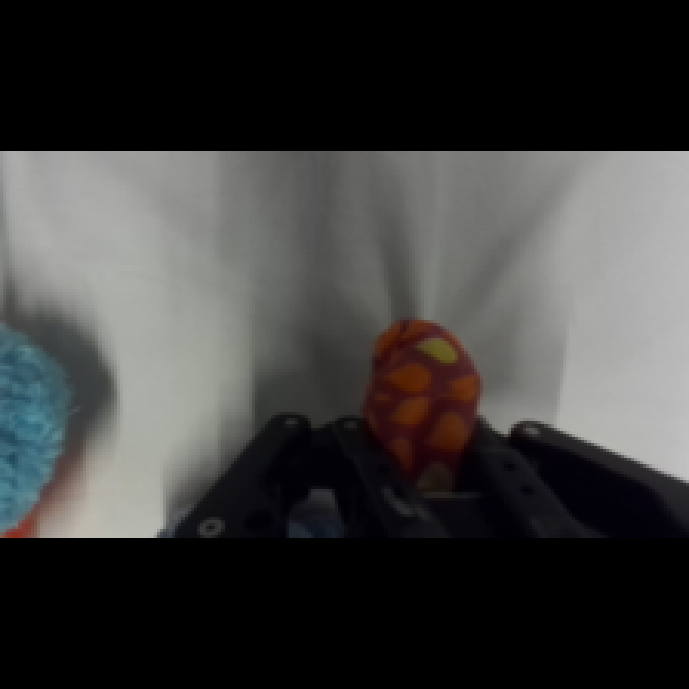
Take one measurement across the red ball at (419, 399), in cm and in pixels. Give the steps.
Actual size ~ 3.2 cm
Opposite edges: (370, 390), (476, 411)
Size in the image = sqrt((476 - 370)**2 + (411 - 390)**2) = 108 px
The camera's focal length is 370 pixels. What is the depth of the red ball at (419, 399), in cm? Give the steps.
Distance = focal length * actual size / size in the image = 370 * 3.2 / 108 = 11.0 cm
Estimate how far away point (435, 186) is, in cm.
15.1
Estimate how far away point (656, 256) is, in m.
0.16
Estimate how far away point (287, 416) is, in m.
0.12
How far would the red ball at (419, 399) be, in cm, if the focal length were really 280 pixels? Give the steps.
Distance = focal length * actual size / size in the image = 280 * 3.2 / 108 = 8.3 cm
